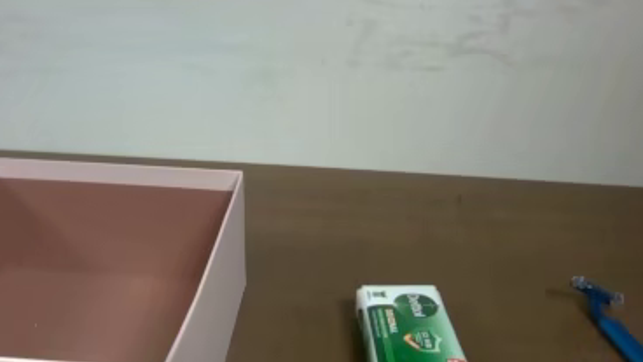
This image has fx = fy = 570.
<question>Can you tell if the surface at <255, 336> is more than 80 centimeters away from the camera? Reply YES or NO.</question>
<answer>NO.</answer>
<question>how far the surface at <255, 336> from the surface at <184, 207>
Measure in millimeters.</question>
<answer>About 102 millimeters.</answer>
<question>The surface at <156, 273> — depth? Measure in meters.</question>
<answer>About 0.419 meters.</answer>
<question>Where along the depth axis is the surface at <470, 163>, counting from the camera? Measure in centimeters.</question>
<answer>About 62.8 centimeters.</answer>
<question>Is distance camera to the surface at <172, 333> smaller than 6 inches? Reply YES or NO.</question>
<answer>NO.</answer>
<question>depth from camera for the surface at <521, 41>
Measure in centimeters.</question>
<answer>About 57.2 centimeters.</answer>
